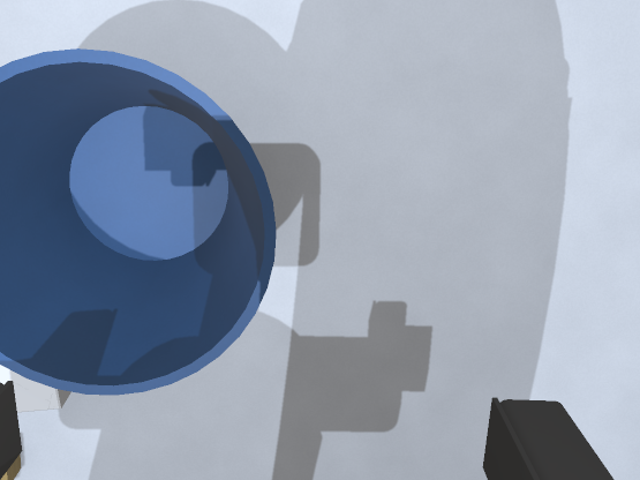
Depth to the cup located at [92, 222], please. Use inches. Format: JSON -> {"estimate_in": 9}
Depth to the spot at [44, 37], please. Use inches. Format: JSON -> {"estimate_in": 8}
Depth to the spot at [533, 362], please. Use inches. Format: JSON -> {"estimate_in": 10}
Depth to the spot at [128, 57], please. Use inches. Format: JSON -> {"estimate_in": 6}
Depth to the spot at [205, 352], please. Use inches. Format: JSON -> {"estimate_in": 6}
